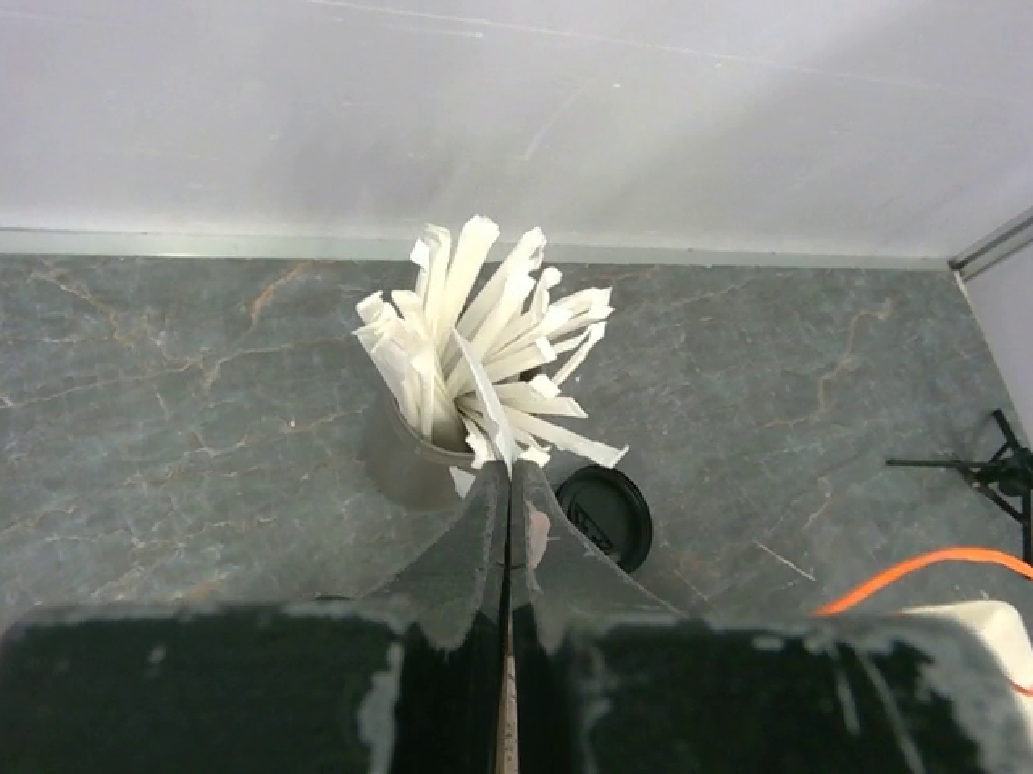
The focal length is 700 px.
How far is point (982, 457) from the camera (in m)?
0.76
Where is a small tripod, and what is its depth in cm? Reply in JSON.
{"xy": [1009, 471], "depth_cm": 68.1}
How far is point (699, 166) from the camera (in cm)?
63.3
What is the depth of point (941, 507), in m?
0.72
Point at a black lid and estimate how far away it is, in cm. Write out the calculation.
Position in the image: (601, 499)
Edges: (571, 474), (650, 546)
Span in pixels = sqrt((650 - 571)^2 + (546 - 474)^2) = 107 px
Physical span: about 9.0 cm
Depth = focal length * physical span / span in pixels = 700 * 9.0 / 107 = 58.9 cm
